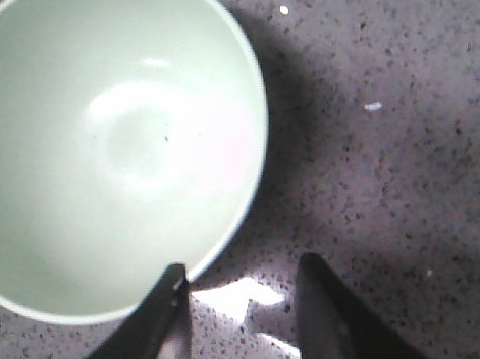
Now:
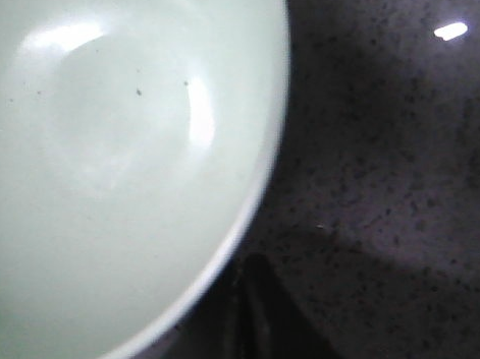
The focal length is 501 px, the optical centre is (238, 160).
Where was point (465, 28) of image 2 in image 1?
[381, 105]
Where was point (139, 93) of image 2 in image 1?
[166, 139]
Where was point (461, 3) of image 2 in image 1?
[379, 89]
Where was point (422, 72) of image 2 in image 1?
[354, 132]
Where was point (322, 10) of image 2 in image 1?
[291, 89]
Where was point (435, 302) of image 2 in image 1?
[359, 281]
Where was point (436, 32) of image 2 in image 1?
[363, 106]
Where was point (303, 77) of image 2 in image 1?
[277, 132]
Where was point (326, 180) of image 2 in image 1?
[291, 201]
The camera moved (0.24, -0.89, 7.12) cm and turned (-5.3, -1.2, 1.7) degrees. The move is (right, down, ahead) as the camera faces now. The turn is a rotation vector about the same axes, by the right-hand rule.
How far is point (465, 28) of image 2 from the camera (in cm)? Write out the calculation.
In image 1: (381, 105)
Lens distortion: small
With the camera's turn undone = (381, 105) rotated by (5.3, 1.2, -1.7) degrees = (392, 52)
Parallax in x = 392 - 465 = -73 px
Pixels from centre = 392 - 238 = 154 px
Depth = (focal length * move right - pixels from centre * move ahead) / parallax = (501 * 0.24 - 154 * 7.12) / (-73) = (120.24 - 1096.48) / (-73) = -976.24 / (-73) = 13.4 cm
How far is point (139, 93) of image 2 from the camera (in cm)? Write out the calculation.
In image 1: (166, 139)
Lens distortion: small
With the camera's turn undone = (166, 139) rotated by (5.3, 1.2, -1.7) degrees = (175, 94)
Parallax in x = 175 - 139 = 36 px
Pixels from centre = 175 - 238 = -63 px
Depth = (focal length * move right - pixels from centre * move ahead) / parallax = (501 * 0.24 - (-63) * 7.12) / 36 = (120.24 - (-448.56)) / 36 = 568.8 / 36 = 15.8 cm
